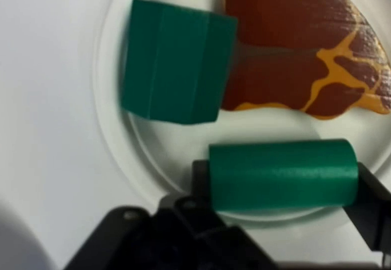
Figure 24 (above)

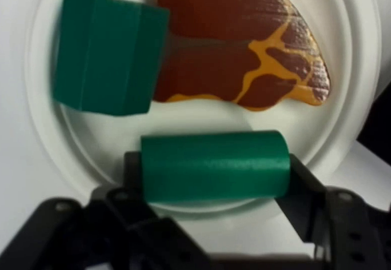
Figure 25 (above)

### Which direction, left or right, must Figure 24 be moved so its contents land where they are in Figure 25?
Left.

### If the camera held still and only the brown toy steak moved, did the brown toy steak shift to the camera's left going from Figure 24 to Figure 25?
Yes.

